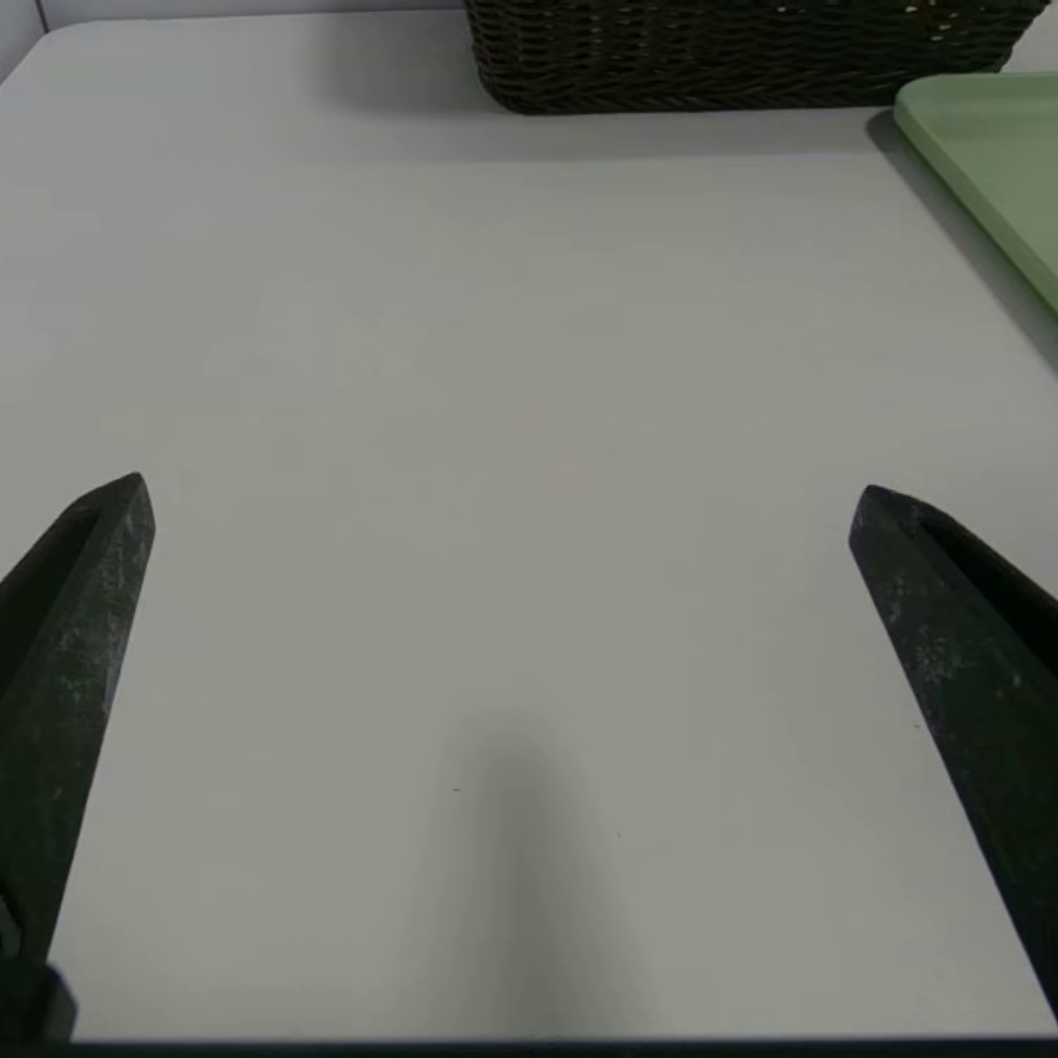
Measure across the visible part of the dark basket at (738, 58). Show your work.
Physical span ≈ 23.5 cm
Edge pixels: (475, 58), (1008, 58)
Span in pixels = 1008 - 475 = 533 px
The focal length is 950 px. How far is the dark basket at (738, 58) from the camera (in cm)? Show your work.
Distance from the camera = focal length × physical span / span in pixels = 950 × 23.5 / 533 = 41.9 cm
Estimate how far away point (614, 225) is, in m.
0.36
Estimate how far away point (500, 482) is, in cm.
25.8
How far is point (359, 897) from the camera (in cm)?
17.7
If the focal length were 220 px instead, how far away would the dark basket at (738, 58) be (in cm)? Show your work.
Distance from the camera = focal length × physical span / span in pixels = 220 × 23.5 / 533 = 9.7 cm
